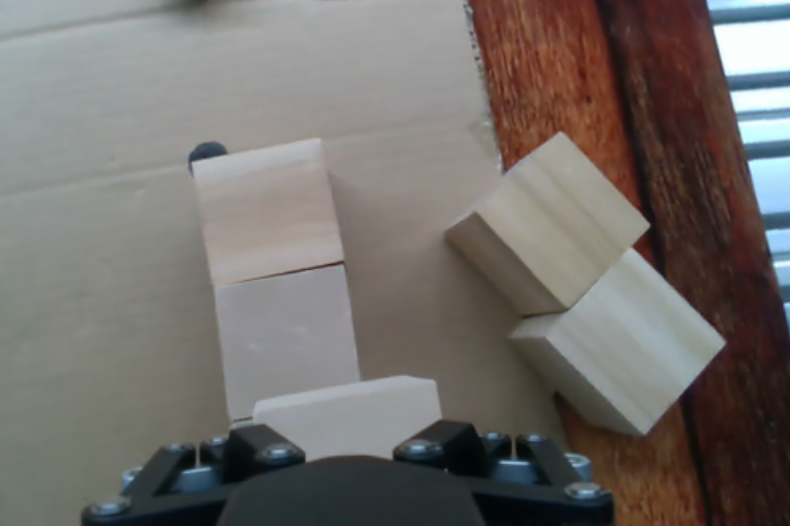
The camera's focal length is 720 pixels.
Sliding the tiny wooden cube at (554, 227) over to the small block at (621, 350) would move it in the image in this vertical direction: down.
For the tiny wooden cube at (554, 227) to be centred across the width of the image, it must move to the left.
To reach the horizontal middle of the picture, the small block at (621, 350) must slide left.
